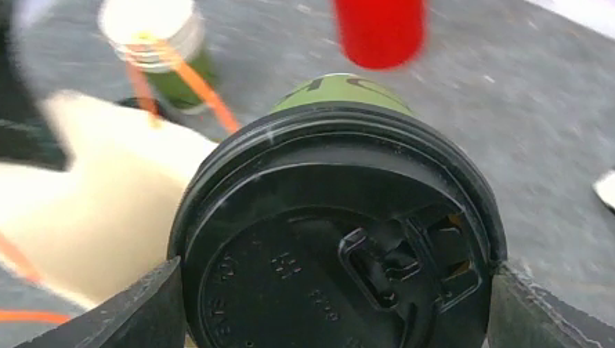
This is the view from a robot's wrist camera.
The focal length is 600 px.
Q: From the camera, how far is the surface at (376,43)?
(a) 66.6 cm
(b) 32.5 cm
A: (a) 66.6 cm
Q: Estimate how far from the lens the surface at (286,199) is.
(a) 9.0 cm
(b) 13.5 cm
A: (b) 13.5 cm
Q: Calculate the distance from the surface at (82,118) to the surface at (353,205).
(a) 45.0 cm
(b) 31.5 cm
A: (b) 31.5 cm
